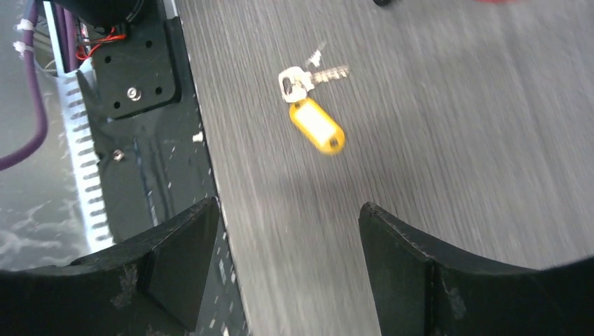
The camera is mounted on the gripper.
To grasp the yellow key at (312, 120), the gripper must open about 0.9 in.
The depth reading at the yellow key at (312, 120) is 8.8 in.
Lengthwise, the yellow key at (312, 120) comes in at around 1.9 in.
